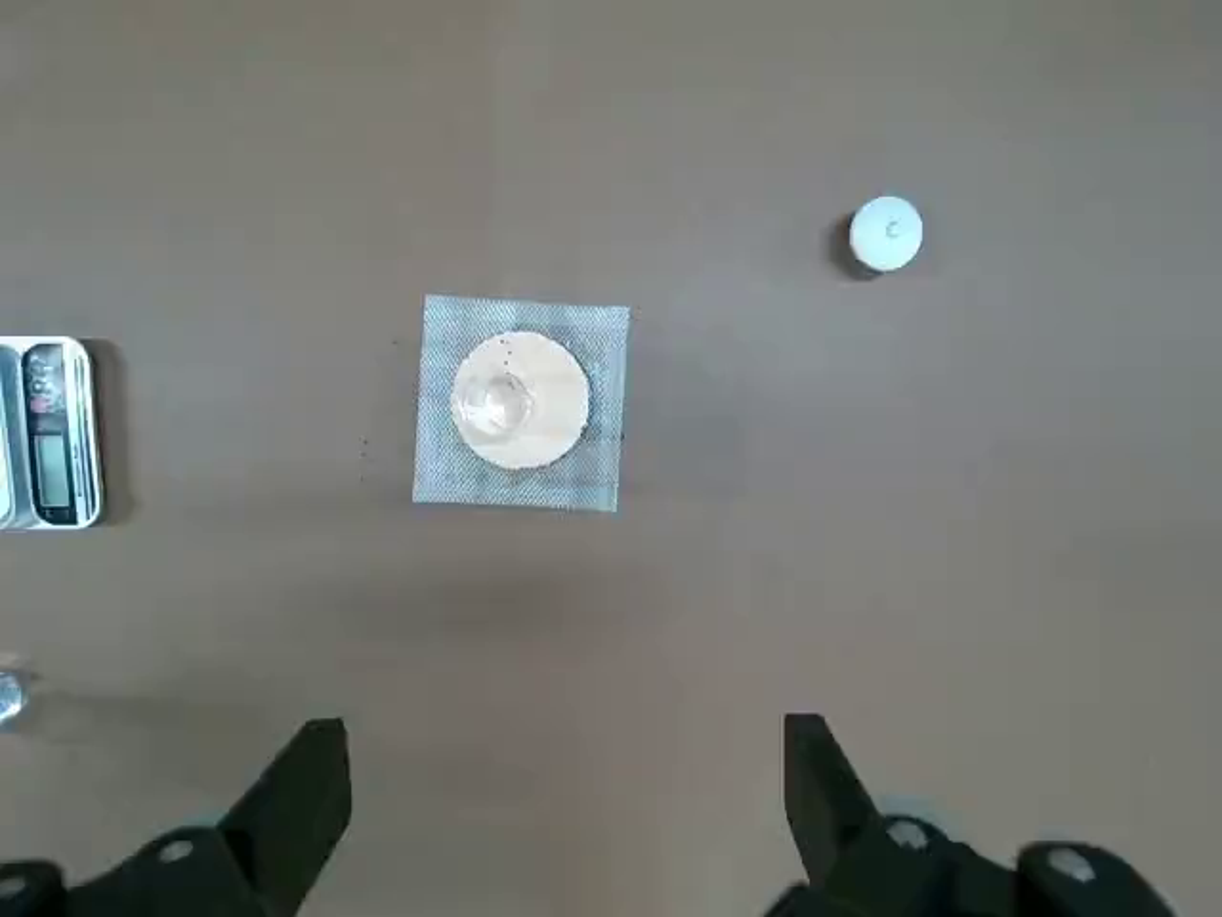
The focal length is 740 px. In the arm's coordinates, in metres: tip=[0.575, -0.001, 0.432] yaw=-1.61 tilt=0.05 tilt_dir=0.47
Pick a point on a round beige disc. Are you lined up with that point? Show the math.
Round beige disc: pixel (520, 400)
Spot straight below the gripper: (613, 513)
Error right in the picture ≈ -0.055 m
Error up in the picture ≈ 0.071 m
Picture right, in the arm's axes = (cos(yaw), sin(yaw)) = (cos(-1.61), sin(-1.61)) = (-0.039, -0.999)
Picture up, in the arm's axes = (-sin(yaw), cos(yaw)) = (0.999, -0.039)
Move = error right * picture right + error up * picture up = -0.055 * (-0.039, -0.999) + 0.071 * (0.999, -0.039) = (0.073, 0.052) m
Goal = tip + move = (0.575, -0.001) + (0.073, 0.052) = (0.648, 0.051) m
Distance to move = sqrt(0.073^2 + 0.052^2) = 0.090 m
Lined up (within 0.02 m)? 0.090 >= 0.02, so no
